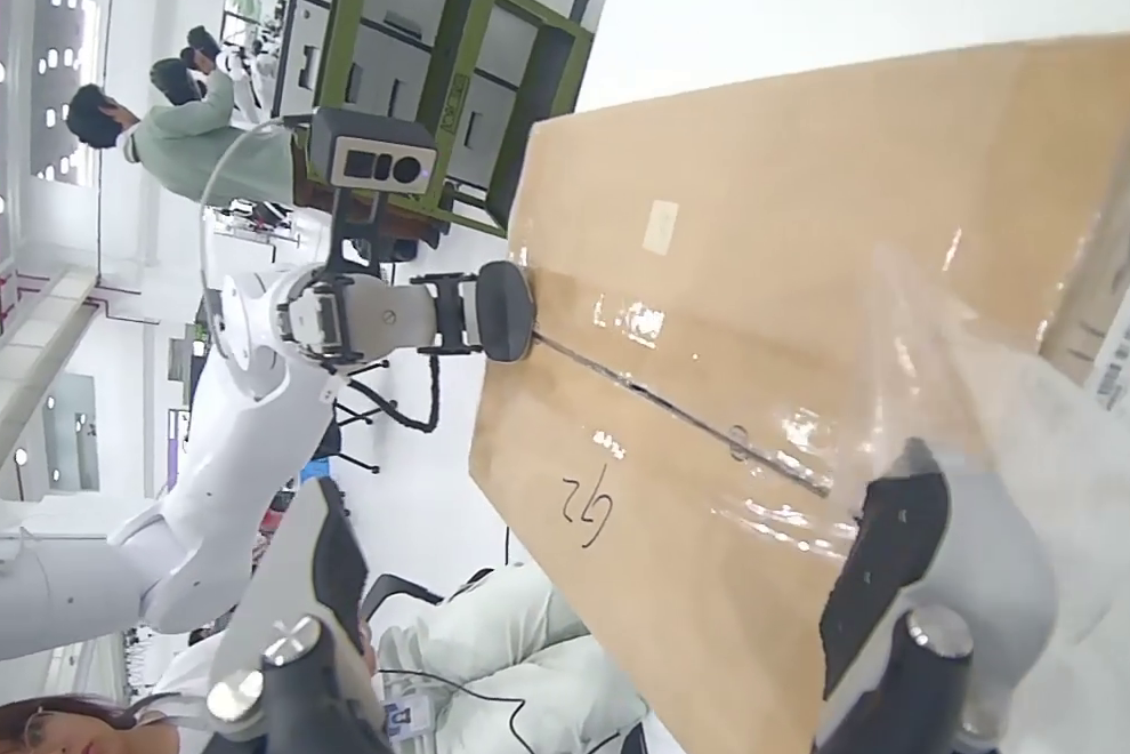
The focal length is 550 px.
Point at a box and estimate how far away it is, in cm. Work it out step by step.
Position in the image: (704, 247)
Edge pixels: (541, 565), (1116, 37)
Size in the image = sqrt((1116 - 541)^2 + (565 - 37)^2) = 781 px
Physical size ≈ 28.5 cm
Depth = focal length * physical size / size in the image = 550 * 28.5 / 781 = 20.1 cm
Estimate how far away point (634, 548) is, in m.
0.237
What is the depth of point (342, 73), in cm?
146.0
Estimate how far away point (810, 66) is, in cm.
35.2
